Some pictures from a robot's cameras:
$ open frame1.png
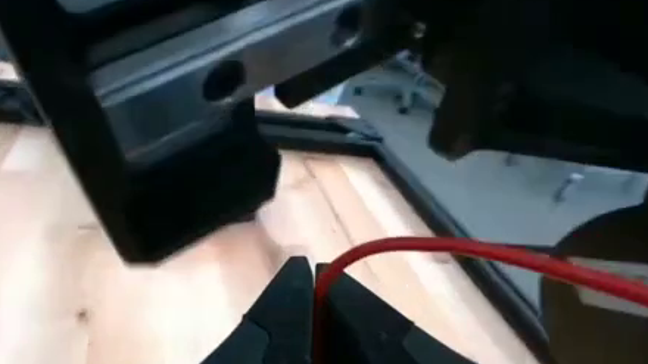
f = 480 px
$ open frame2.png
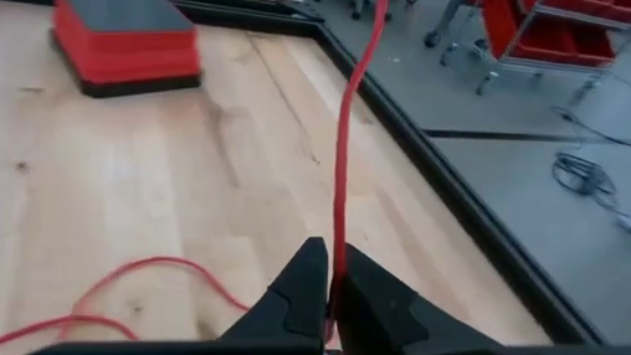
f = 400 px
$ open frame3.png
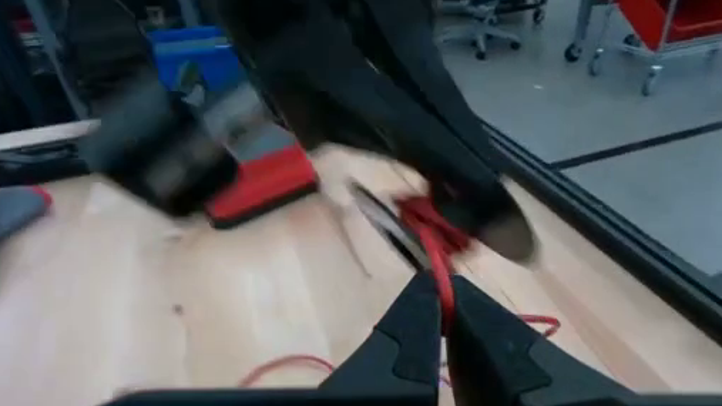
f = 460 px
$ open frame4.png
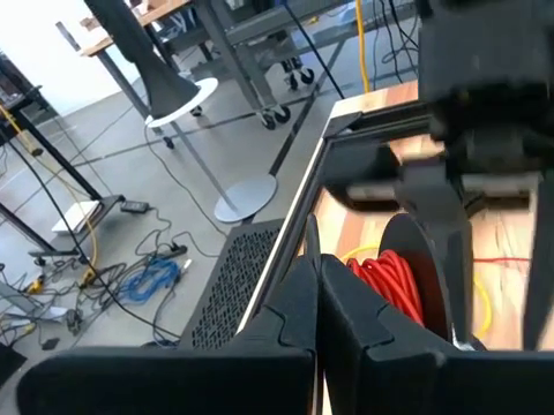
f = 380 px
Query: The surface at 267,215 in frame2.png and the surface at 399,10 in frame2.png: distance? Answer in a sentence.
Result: That's roughly 391.9 cm.
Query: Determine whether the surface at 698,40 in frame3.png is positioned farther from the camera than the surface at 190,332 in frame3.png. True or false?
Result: True.
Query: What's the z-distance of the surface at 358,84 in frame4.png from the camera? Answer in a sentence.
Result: The depth is 248.9 cm.
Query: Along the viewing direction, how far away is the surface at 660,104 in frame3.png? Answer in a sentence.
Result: That's 237.5 cm.
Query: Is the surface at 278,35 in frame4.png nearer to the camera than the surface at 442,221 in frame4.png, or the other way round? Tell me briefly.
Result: Looks like the surface at 442,221 in frame4.png.
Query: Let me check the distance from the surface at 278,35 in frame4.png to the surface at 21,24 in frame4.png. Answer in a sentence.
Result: It's about 393.2 cm.
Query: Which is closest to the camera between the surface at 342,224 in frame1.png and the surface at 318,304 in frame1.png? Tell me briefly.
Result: Looks like the surface at 318,304 in frame1.png.
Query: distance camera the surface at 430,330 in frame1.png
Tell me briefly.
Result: About 36.3 cm.
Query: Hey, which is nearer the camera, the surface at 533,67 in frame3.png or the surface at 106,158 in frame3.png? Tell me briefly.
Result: The surface at 106,158 in frame3.png, I think.
